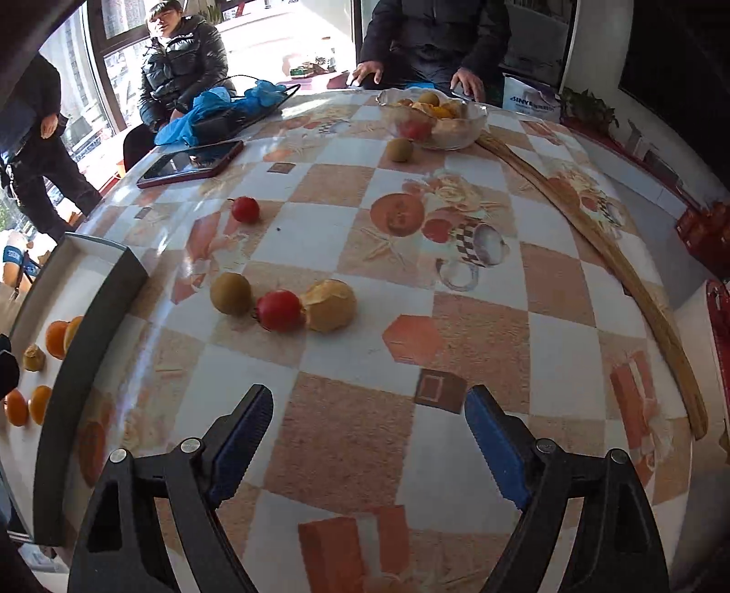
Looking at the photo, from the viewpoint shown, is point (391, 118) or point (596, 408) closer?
point (596, 408)

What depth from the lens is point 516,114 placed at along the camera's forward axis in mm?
356

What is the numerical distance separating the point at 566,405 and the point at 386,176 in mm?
226

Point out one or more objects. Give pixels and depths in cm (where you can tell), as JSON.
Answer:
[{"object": "long wooden stick", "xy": [611, 254]}, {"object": "red fruit", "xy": [279, 310], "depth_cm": 14.3}, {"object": "brownish round fruit", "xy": [232, 293], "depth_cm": 14.5}, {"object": "tan peeled fruit", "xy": [331, 304], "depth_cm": 14.0}, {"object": "brown fruit", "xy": [400, 149], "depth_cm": 23.0}]

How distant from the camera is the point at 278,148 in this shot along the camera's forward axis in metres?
0.269

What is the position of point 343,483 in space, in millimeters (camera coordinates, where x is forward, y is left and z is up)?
(114, 11, -80)

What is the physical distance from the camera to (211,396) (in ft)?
0.439

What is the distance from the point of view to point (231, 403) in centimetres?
13.2

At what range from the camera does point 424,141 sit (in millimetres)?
240

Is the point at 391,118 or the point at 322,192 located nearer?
the point at 322,192

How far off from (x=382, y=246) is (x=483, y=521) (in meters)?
0.175

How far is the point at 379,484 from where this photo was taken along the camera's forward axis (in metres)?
0.113

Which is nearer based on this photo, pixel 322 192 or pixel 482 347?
pixel 482 347

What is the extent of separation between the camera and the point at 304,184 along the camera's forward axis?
22.6 cm

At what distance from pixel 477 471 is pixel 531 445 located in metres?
0.058

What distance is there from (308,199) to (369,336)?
0.433 ft

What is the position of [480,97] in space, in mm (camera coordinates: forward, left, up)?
(657, -360, 688)

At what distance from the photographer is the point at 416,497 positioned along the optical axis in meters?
0.109
